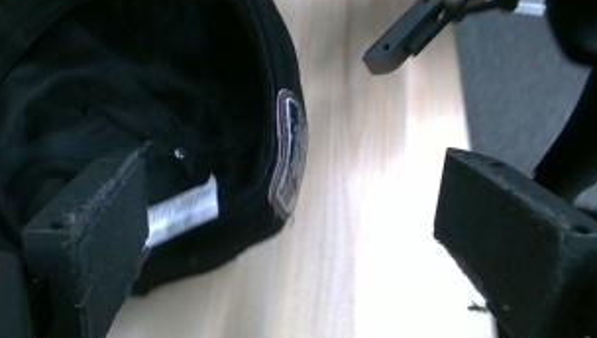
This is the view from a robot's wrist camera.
Depth to pixel (546, 146), please.
111.1 centimeters
Which one is deeper in the image, pixel (342, 199) or pixel (120, 238)?
Pixel (342, 199)
Figure out whether pixel (175, 333) or pixel (217, 132) is nearer the camera.
Pixel (175, 333)
depth check: pixel (209, 26) vs pixel (450, 81), which is farther
Pixel (450, 81)
If you measured straight from pixel (342, 199) to pixel (546, 146) with a ruler, what would you get?
105.3 centimeters
